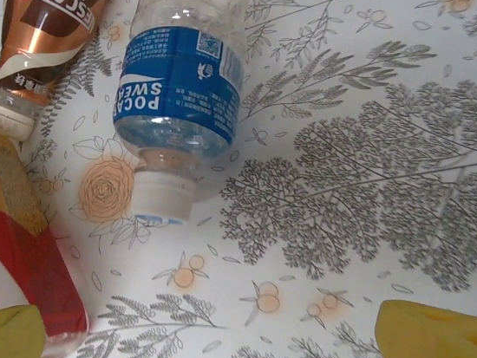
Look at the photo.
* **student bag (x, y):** Not visible
* **pixel of the blue bottle:** (181, 87)
